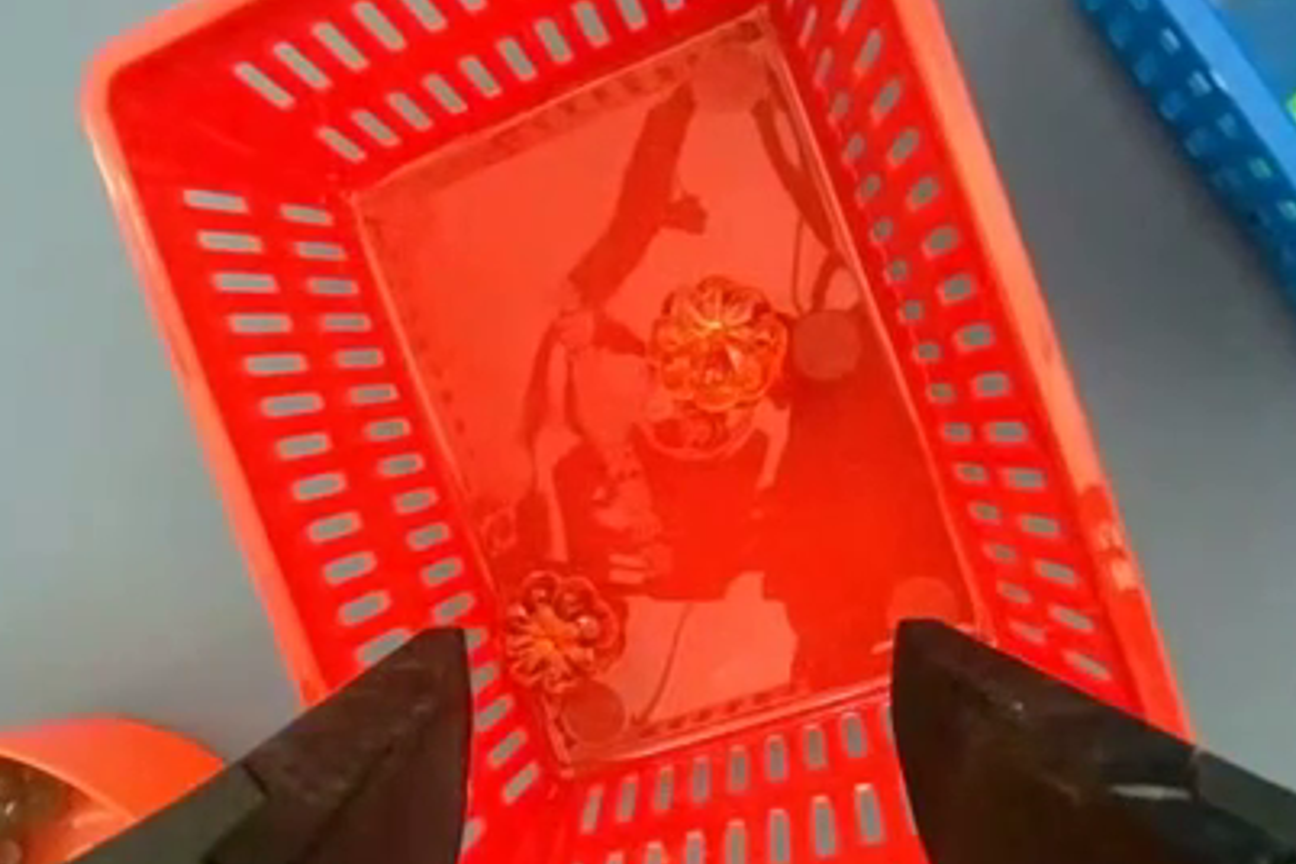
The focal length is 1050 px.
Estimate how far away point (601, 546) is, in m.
0.200
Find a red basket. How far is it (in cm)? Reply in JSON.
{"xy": [385, 124], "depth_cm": 18.6}
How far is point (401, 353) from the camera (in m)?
0.204
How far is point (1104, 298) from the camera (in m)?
0.177
